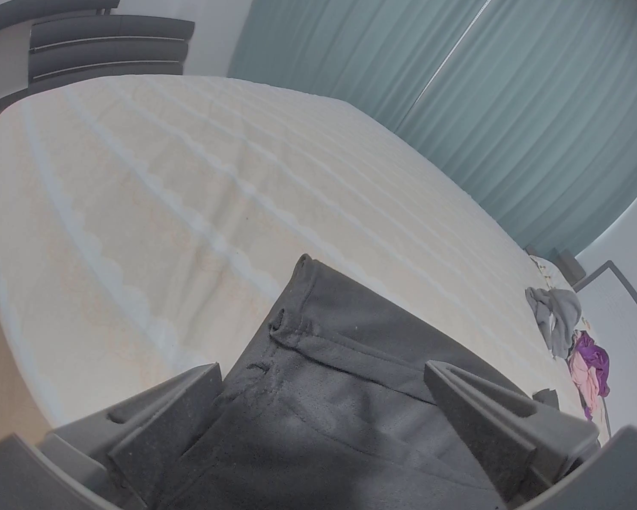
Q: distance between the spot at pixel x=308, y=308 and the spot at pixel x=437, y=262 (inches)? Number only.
9.8
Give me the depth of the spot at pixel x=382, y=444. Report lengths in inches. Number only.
4.4
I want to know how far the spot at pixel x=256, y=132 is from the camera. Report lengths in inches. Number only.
12.8
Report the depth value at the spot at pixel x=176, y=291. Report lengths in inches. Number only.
5.0
